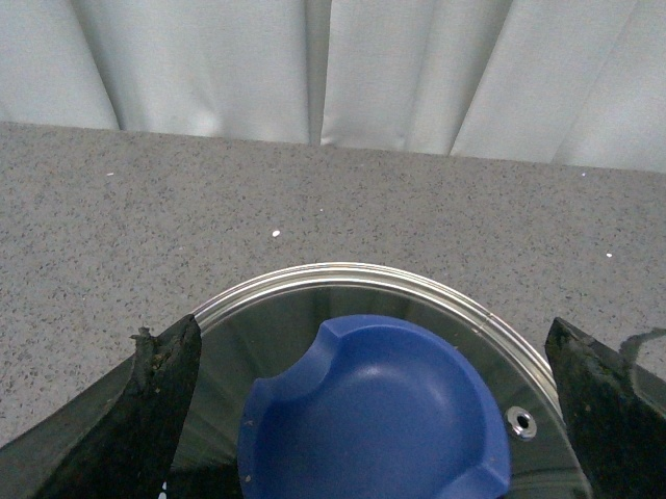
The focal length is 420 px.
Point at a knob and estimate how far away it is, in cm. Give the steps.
Location: (375, 406)
Endpoints: (244, 406), (496, 406)
Apparent size = 496 - 244 = 252 px
True size ≈ 5.7 cm
Depth = focal length * true size / apparent size = 420 * 5.7 / 252 = 9.5 cm
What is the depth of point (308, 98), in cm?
36.2
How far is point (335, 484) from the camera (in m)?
0.088
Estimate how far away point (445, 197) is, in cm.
35.4
